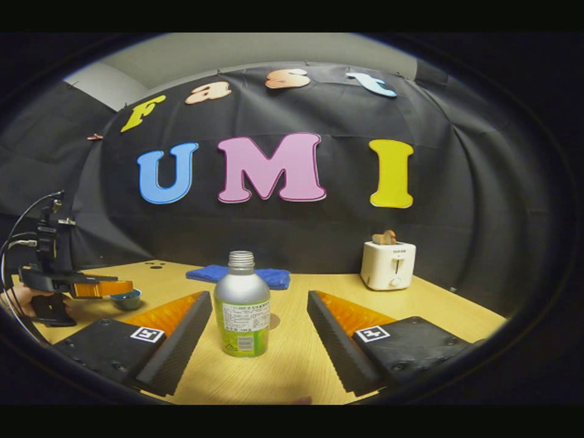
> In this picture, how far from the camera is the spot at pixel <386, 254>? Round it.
44 cm
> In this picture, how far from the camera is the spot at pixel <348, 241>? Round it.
62 cm
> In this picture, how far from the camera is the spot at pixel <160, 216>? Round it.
62 cm
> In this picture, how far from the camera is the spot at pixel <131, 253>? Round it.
59 cm
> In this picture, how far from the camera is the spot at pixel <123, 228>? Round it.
56 cm
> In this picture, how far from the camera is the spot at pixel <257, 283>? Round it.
18 cm
